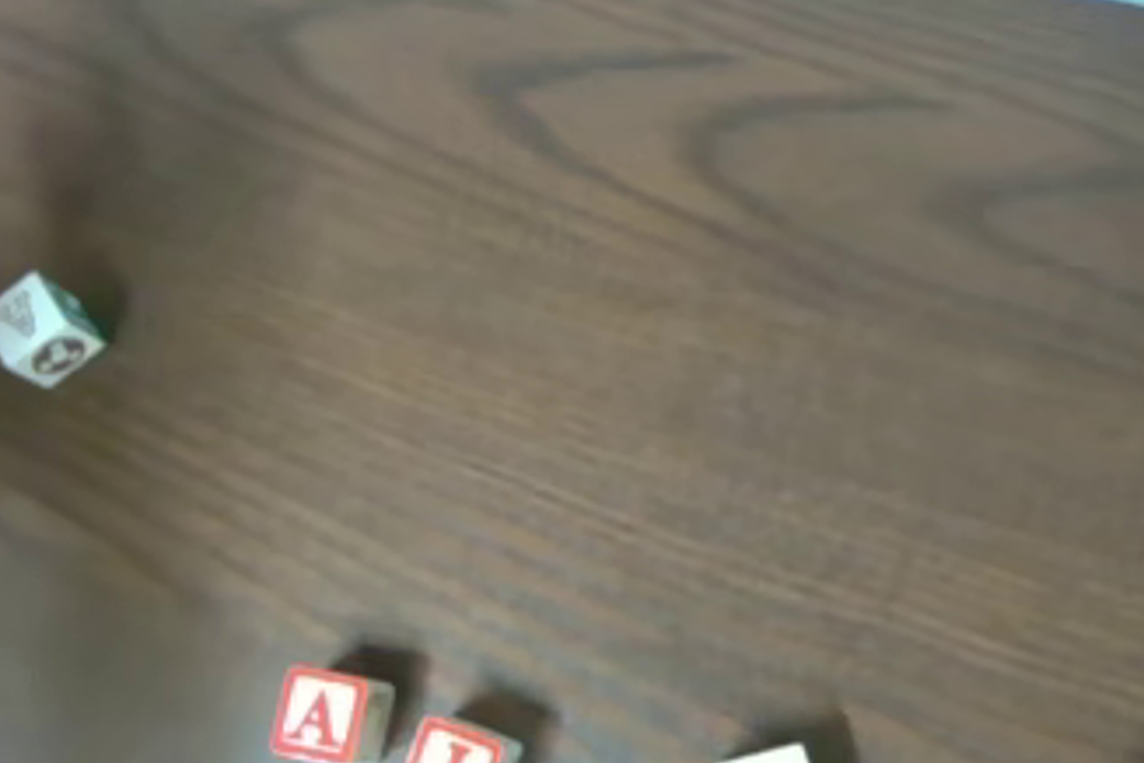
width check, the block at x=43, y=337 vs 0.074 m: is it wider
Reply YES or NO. NO.
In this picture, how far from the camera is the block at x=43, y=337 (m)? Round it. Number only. 0.45
